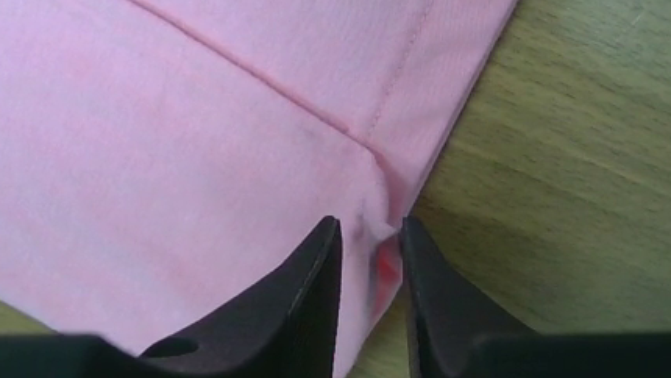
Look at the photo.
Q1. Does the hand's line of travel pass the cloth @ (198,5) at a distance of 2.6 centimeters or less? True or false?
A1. false

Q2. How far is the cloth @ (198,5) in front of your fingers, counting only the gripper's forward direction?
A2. 5.4 centimeters

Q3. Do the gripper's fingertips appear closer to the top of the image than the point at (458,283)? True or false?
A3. true

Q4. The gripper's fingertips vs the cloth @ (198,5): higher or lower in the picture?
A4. lower

